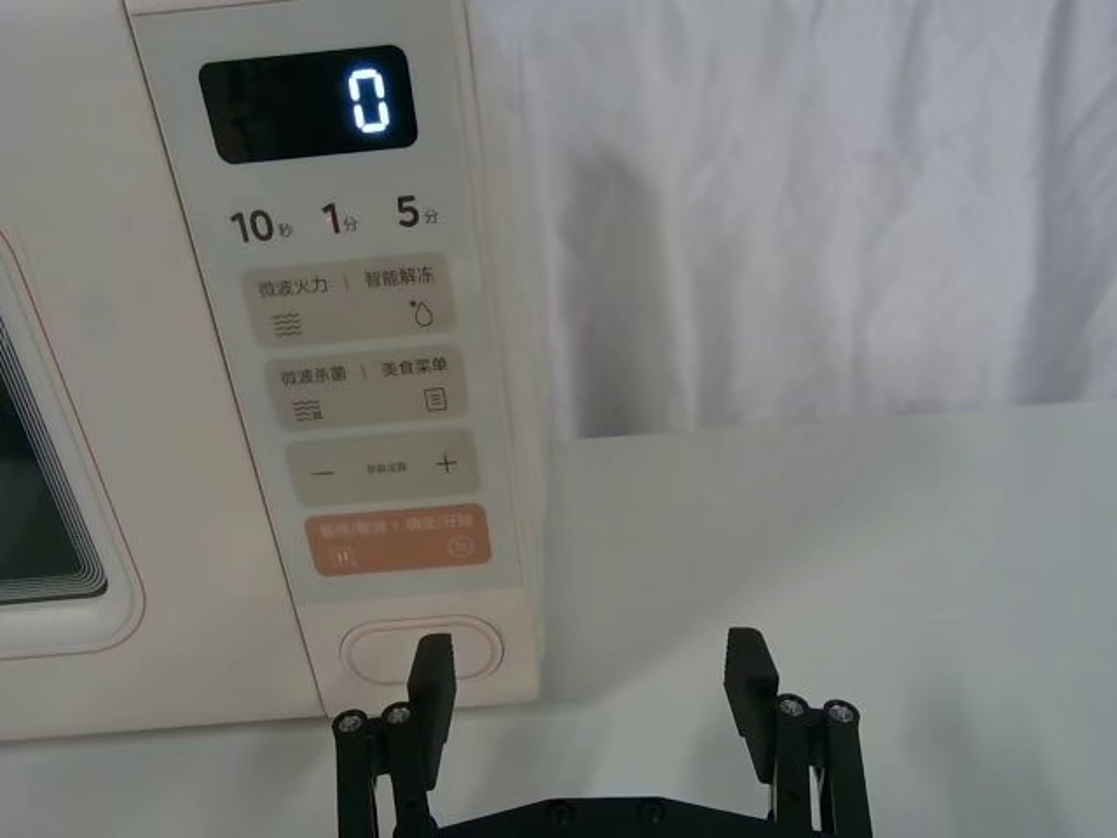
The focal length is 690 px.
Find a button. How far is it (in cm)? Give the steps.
Pixel: (367, 297)
Opposite edges: (250, 310), (450, 291)
Apparent span = sqrt((450 - 250)^2 + (310 - 291)^2) = 201 px
True span: about 5.7 cm
Depth = focal length * true span / apparent span = 690 * 5.7 / 201 = 19.6 cm
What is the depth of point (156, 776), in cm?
25.2
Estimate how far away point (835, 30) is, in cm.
46.3
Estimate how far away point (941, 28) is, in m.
0.463
